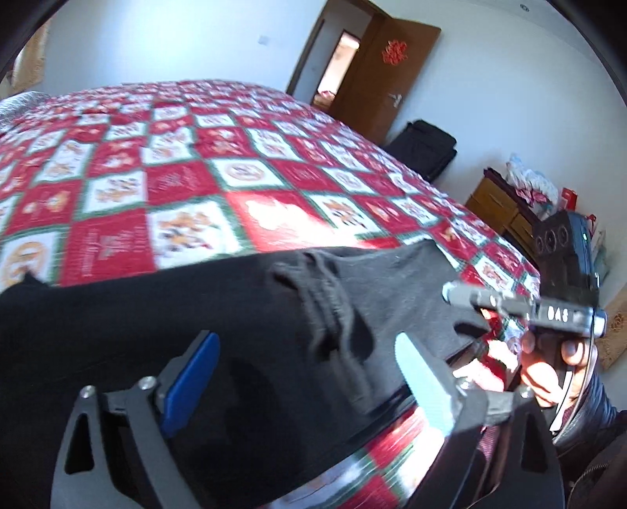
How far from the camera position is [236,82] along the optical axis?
1095 millimetres

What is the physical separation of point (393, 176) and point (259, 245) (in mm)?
444

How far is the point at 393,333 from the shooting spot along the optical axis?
0.573 ft

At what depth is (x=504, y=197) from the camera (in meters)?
1.075

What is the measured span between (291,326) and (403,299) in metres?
0.108

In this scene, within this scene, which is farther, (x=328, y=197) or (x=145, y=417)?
(x=328, y=197)

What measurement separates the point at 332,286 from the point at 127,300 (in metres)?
0.143

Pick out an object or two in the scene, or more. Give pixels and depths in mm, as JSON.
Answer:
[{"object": "bunched ridge", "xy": [325, 297], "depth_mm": 175}, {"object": "black bag", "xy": [423, 144], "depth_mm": 1854}, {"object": "black pants", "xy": [156, 336], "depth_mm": 107}, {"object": "wooden cabinet", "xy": [493, 204], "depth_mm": 1147}, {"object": "brown door", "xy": [387, 78], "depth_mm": 1890}]

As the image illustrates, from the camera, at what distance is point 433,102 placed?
172.0 centimetres

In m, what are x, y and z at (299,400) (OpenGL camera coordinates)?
(-0.003, -0.077, -0.123)

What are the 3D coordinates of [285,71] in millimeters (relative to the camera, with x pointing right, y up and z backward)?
(-204, 1997, -1835)

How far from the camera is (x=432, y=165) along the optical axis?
5.865 ft

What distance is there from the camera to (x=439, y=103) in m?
1.681

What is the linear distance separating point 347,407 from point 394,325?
0.078 metres

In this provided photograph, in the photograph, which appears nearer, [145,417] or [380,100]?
[145,417]

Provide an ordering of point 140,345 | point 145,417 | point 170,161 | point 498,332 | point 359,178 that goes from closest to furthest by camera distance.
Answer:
point 145,417 → point 140,345 → point 498,332 → point 170,161 → point 359,178

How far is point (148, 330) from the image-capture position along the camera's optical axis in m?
0.106

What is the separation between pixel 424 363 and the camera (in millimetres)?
79
